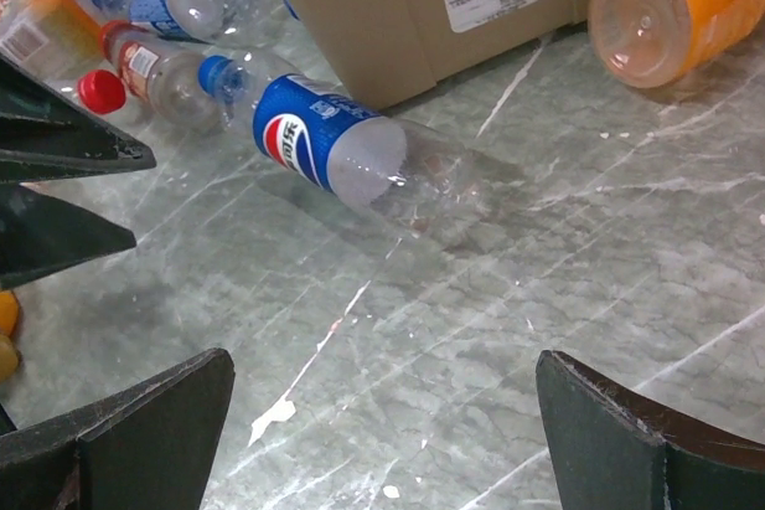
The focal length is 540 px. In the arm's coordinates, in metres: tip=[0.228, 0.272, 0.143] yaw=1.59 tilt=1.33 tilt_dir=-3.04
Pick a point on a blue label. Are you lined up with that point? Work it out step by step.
Blue label: at (301, 117)
Where the gripper would land, going straight down: (487, 445)
Offset right in the picture ≈ -0.081 m
Offset up in the picture ≈ 0.176 m
Picture right, in the arm's axes = (cos(yaw), sin(yaw)) = (cos(1.59), sin(1.59)) = (-0.019, 1.000)
Picture up, in the arm's axes = (-sin(yaw), cos(yaw)) = (-1.000, -0.019)
Move = offset right × picture right + offset up × picture up = -0.081 × (-0.019, 1.000) + 0.176 × (-1.000, -0.019) = (-0.174, -0.084) m
Goal = tip + move = (0.228, 0.272) + (-0.174, -0.084) = (0.054, 0.188) m
Length of the move = √((-0.174)² + (-0.084)²) = 0.193 m
Lined up (within 0.02 m)? 0.193 ≥ 0.02, so no
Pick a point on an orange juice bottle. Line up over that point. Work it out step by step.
Orange juice bottle: at (656, 37)
Where the gripper would land, going straight down: (487, 445)
Offset right in the picture ≈ 0.107 m
Offset up in the picture ≈ 0.178 m
Picture right, in the arm's axes = (cos(yaw), sin(yaw)) = (cos(1.59), sin(1.59)) = (-0.019, 1.000)
Picture up, in the arm's axes = (-sin(yaw), cos(yaw)) = (-1.000, -0.019)
Move = offset right × picture right + offset up × picture up = 0.107 × (-0.019, 1.000) + 0.178 × (-1.000, -0.019) = (-0.180, 0.104) m
Goal = tip + move = (0.228, 0.272) + (-0.180, 0.104) = (0.048, 0.376) m
Length of the move = √((-0.180)² + 0.104²) = 0.208 m
Lined up before moving (within 0.02 m)? 0.208 ≥ 0.02, so no
